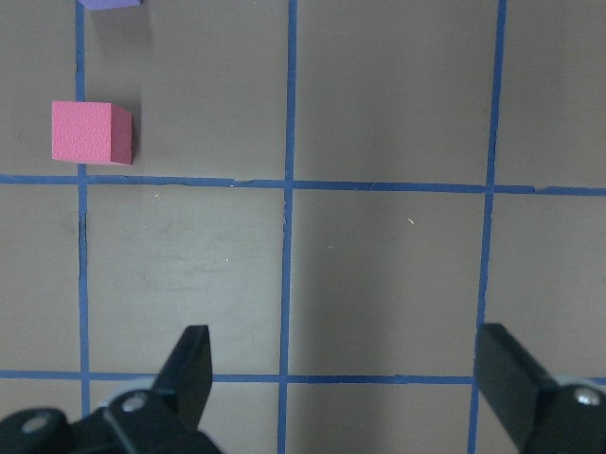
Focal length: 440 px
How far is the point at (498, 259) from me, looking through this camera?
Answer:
0.539 m
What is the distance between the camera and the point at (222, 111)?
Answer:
0.511 m
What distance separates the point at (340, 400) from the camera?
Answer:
0.549 m
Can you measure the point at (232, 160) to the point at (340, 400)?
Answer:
0.322 m
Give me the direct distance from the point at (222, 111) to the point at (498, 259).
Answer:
0.375 m
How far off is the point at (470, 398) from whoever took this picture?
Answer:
0.555 m
